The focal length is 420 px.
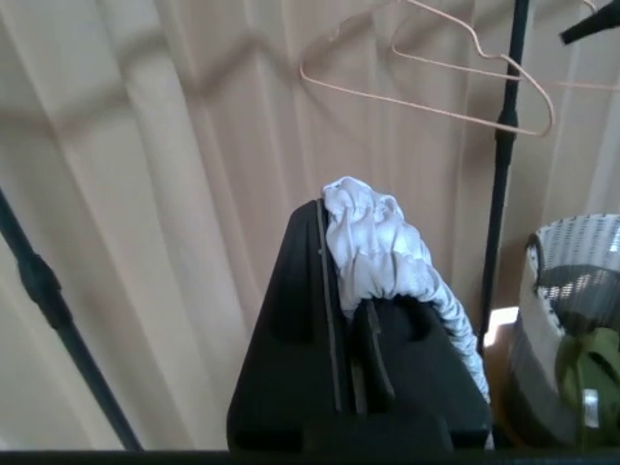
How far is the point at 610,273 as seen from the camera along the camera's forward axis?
1098 mm

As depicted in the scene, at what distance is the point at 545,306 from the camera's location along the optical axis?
807 mm

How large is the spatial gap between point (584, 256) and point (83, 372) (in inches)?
45.79

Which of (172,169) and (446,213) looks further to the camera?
(446,213)

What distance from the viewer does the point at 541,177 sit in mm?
1110

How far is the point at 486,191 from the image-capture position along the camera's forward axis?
1016 mm

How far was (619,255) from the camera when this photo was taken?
1073 millimetres

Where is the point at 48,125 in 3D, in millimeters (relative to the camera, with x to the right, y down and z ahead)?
(-355, -145, 559)

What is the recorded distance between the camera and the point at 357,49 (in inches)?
27.39

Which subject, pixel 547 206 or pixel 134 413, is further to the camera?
pixel 547 206

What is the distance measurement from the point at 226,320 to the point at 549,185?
3.060 ft

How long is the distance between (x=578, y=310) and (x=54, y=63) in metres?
1.307

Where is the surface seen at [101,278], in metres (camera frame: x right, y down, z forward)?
(-0.343, 0.075, 0.681)

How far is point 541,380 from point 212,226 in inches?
29.05

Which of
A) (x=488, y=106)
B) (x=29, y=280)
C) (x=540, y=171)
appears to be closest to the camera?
(x=29, y=280)

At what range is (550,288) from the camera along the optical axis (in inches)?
44.44

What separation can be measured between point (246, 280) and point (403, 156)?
1.327 ft

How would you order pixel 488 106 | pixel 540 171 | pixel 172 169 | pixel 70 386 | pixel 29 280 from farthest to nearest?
pixel 540 171 > pixel 488 106 > pixel 70 386 > pixel 172 169 > pixel 29 280

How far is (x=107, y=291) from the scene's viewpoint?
27.54 inches

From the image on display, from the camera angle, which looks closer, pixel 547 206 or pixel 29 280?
pixel 29 280

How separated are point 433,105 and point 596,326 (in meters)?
0.799

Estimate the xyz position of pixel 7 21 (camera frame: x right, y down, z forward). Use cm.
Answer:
(-36.3, -25.3, 49.2)

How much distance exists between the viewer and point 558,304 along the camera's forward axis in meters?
1.155
